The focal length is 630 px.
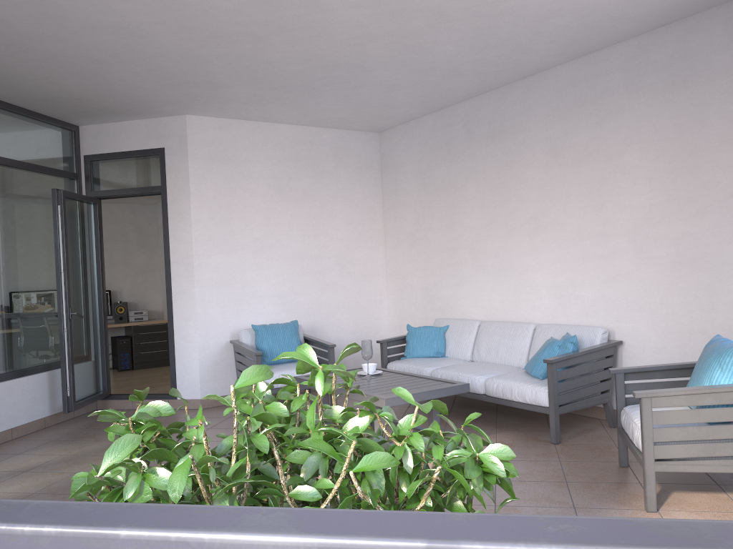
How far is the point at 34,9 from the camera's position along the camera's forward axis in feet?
12.2

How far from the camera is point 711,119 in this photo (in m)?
4.23

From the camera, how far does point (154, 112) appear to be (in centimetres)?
609

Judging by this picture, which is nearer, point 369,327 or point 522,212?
point 522,212

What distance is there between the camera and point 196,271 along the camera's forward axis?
20.5 ft

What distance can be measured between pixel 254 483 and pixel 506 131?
5249 mm

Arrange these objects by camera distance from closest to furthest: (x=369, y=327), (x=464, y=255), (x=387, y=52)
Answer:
1. (x=387, y=52)
2. (x=464, y=255)
3. (x=369, y=327)

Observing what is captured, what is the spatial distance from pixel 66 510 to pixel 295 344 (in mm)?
5838

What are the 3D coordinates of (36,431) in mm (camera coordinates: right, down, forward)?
(-2927, 1392, 5625)

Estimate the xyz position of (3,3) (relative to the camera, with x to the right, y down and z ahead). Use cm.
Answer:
(-206, -155, 361)

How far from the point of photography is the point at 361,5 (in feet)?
12.7

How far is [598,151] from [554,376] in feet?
6.01

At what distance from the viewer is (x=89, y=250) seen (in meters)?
6.26

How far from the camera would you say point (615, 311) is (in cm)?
491

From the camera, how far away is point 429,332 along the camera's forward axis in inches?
244

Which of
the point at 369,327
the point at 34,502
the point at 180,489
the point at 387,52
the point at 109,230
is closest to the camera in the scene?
the point at 34,502

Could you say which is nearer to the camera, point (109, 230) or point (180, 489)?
point (180, 489)

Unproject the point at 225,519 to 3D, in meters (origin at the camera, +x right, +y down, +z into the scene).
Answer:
(-0.10, 0.17, 0.43)

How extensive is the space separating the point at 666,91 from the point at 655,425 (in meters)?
2.48

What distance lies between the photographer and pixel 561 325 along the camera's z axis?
5115mm

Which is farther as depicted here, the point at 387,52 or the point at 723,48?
the point at 387,52

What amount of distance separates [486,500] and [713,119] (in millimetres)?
2909

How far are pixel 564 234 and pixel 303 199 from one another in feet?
9.45
